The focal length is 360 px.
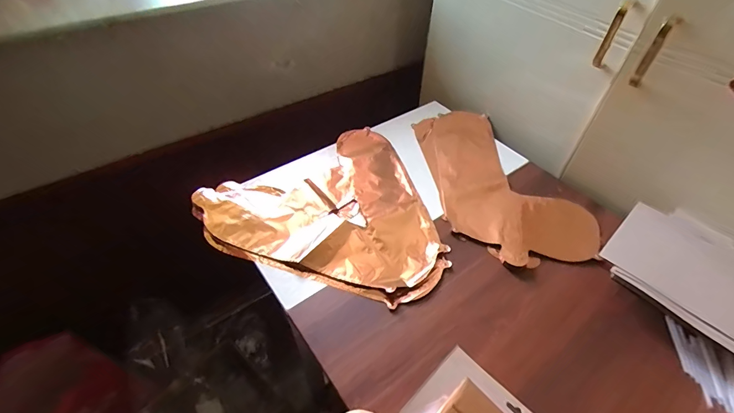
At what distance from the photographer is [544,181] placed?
714mm

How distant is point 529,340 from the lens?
497mm

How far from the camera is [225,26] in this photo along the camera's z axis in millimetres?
698

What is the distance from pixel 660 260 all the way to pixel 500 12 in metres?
0.652

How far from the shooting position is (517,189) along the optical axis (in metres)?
0.707

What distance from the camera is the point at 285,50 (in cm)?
88.9

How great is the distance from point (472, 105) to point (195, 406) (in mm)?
1049

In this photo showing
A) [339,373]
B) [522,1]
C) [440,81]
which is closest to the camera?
[339,373]

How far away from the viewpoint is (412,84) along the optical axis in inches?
44.02

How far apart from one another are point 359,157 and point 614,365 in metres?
0.539

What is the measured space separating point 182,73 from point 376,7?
55.1 centimetres

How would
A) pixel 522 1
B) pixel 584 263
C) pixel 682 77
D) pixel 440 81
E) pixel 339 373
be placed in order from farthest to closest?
pixel 440 81, pixel 522 1, pixel 682 77, pixel 584 263, pixel 339 373

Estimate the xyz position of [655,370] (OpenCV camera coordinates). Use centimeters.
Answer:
(38.2, 21.7, 47.8)

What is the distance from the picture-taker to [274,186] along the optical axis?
0.691 m

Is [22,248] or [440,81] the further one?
[440,81]

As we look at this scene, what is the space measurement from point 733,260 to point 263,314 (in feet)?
4.001

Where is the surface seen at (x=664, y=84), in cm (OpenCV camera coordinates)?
(56.8, -23.2, 68.8)

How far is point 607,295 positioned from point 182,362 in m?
0.875

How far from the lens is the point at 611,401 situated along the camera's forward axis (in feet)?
1.477

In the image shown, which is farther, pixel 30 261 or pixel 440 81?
pixel 440 81

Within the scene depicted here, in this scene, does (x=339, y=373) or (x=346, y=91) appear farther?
(x=346, y=91)

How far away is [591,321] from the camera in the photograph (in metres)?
0.519

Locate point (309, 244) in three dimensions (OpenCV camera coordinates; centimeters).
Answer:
(-9.3, 6.1, 58.3)
